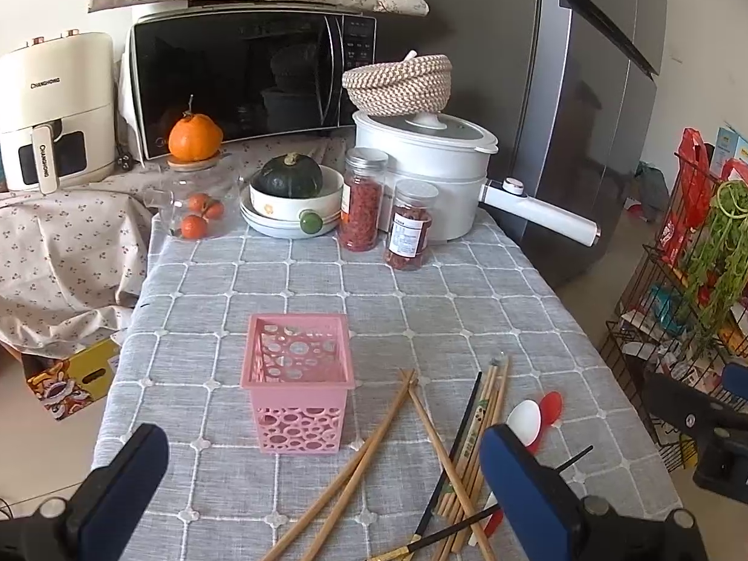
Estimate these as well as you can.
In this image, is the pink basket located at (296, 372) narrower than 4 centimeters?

No

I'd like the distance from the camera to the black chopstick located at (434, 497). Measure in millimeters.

276 millimeters, roughly.

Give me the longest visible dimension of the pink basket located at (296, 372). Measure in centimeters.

Looks like 11.6 centimeters.

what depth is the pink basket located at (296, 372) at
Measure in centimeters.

Approximately 33.6 centimeters.

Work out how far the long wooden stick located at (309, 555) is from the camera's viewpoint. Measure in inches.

Roughly 9.4 inches from the viewpoint.

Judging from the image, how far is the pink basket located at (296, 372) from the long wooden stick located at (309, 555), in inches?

Close to 6.4 inches.

